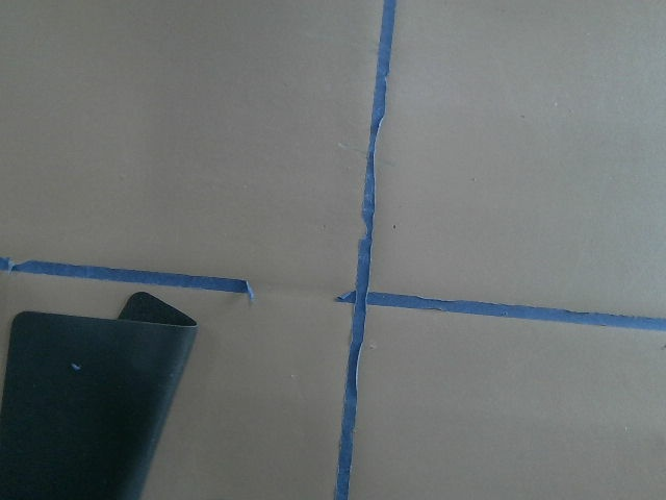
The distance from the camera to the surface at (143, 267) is 36.9 cm.
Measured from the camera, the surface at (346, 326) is 37.2 cm away.
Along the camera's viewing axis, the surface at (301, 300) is 37.2 cm out.
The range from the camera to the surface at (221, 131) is 37.9 cm.
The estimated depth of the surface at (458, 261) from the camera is 37.9 cm.
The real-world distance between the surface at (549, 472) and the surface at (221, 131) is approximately 36.8 cm.
